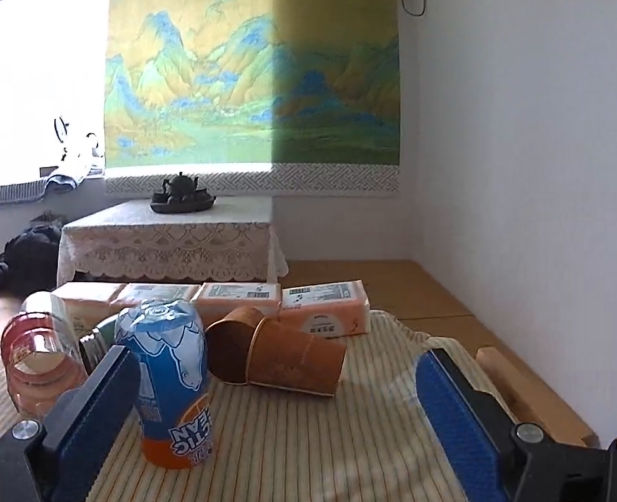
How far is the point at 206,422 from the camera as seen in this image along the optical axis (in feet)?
0.885

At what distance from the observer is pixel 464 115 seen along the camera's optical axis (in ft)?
4.225

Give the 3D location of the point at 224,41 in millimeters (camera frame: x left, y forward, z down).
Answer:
(376, 1582, -978)

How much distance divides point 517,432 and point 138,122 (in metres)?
1.914

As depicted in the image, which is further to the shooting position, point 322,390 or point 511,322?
point 511,322

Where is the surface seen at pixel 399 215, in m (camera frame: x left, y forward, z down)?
(-0.455, 1.880, -0.173)

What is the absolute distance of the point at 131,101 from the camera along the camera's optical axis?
1.616m

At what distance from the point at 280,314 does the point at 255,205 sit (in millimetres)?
996

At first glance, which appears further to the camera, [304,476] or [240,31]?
[240,31]

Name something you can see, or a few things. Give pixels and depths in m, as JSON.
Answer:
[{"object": "striped tablecloth", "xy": [306, 500], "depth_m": 0.232}]

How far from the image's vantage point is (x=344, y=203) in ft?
6.044

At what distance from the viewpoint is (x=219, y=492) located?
0.235 metres

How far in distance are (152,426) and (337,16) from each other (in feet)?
6.052

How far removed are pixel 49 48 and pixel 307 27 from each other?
6.466 feet

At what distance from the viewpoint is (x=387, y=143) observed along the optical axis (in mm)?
1778

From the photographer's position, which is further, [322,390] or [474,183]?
[474,183]

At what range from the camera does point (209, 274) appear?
1155mm

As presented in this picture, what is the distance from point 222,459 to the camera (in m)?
0.269
